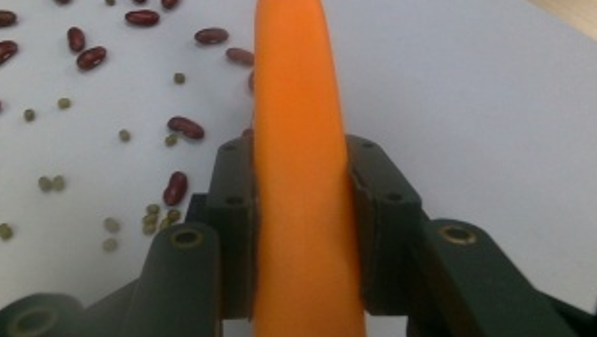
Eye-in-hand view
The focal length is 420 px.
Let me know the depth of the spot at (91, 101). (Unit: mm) 171 millimetres.
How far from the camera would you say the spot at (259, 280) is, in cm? 7.9 centimetres.
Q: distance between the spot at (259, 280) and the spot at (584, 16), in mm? 338 millimetres.
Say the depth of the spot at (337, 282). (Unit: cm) 7.7 centimetres.
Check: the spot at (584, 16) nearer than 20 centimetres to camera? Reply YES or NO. NO.
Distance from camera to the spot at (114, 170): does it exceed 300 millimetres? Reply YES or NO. NO.
